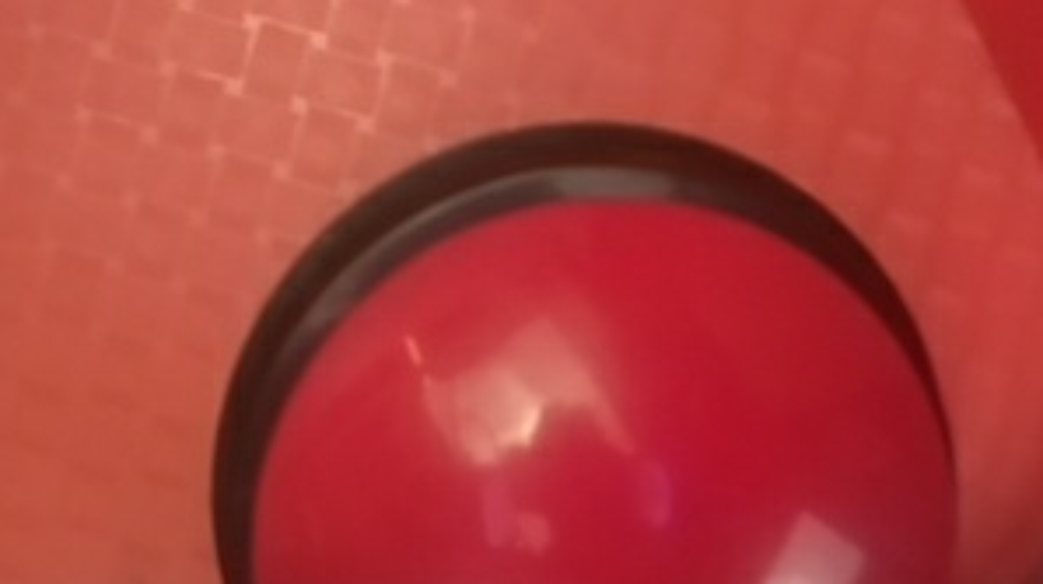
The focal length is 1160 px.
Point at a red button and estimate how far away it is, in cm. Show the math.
Location: (593, 526)
Edges: (250, 543), (950, 543)
Apparent size = 950 - 250 = 700 px
Physical size ≈ 7.0 cm
Distance from the camera = focal length · physical size / apparent size = 1160 · 7.0 / 700 = 11.6 cm
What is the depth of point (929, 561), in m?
0.119
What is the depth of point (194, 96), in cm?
13.9
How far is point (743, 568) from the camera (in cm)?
11.1
